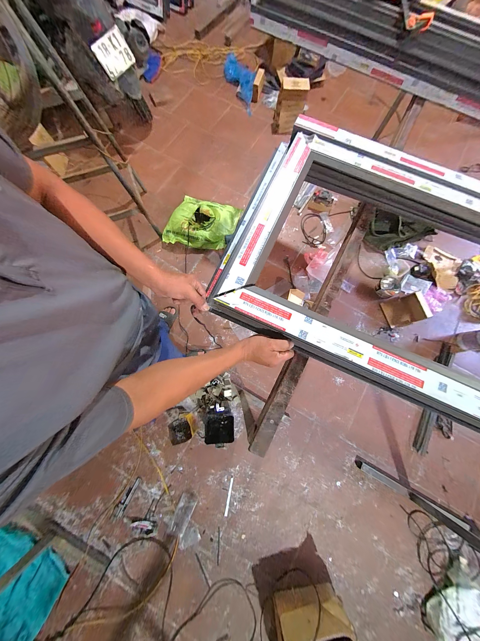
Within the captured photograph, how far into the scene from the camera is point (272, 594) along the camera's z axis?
100.5 cm

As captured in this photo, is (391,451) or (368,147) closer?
(368,147)

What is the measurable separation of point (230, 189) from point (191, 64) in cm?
128.1

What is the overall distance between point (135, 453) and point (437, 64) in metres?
2.161

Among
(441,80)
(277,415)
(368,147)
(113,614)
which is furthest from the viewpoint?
(113,614)

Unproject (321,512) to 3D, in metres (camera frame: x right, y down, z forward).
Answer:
(0.457, 1.074, 1.143)

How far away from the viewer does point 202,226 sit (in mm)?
1408

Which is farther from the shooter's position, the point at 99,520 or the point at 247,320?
the point at 99,520

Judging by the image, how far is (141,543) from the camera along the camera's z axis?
44.15 inches

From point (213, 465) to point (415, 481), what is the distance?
3.854ft

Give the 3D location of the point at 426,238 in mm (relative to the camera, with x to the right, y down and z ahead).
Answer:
(1442, -633, 1578)

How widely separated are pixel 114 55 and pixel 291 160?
61.28 inches

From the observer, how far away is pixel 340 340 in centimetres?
43.8

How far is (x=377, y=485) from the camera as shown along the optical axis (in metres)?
1.169

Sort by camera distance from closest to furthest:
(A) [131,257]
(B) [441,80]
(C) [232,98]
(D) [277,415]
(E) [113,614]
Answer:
(A) [131,257]
(D) [277,415]
(B) [441,80]
(E) [113,614]
(C) [232,98]

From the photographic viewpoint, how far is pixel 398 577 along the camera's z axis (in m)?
1.072

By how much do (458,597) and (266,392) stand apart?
132.7cm

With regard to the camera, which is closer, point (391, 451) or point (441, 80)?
point (441, 80)

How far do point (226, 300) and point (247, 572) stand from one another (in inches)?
59.95

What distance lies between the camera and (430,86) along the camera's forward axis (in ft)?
2.321

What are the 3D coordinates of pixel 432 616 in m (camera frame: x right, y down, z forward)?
(0.945, 1.455, 1.005)

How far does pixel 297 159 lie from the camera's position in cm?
54.1

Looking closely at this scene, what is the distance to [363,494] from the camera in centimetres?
116.0
